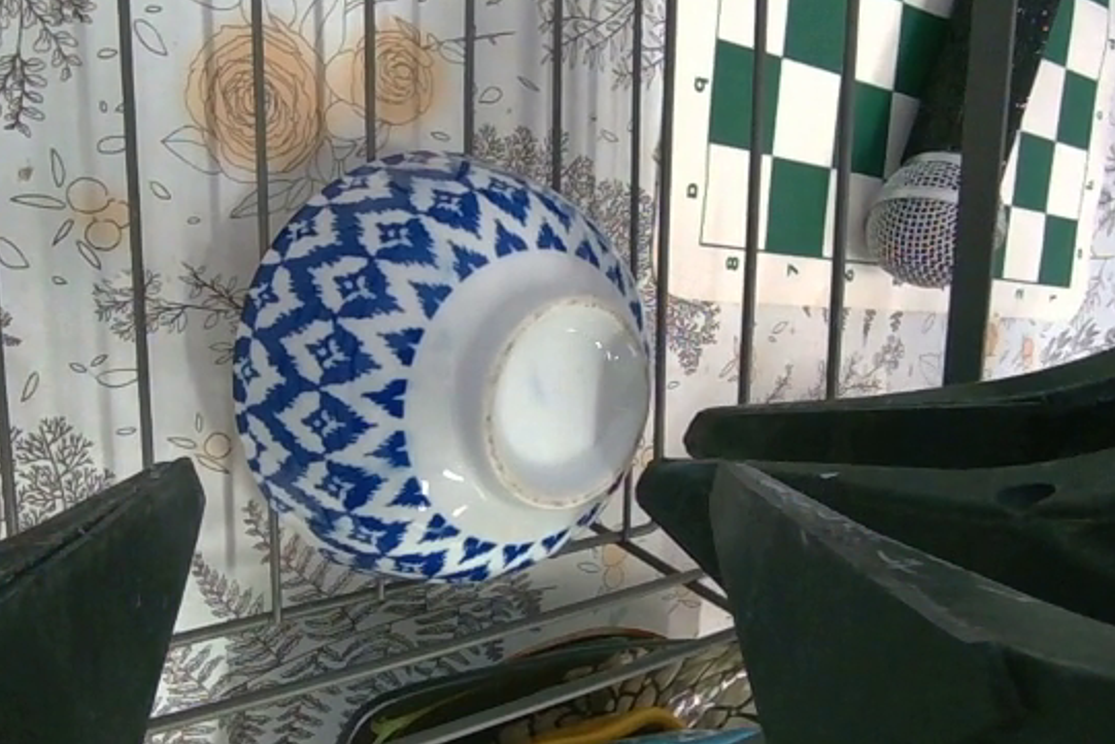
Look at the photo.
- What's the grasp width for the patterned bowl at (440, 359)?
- About 0.098m.
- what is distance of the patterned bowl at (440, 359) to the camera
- About 0.190m.
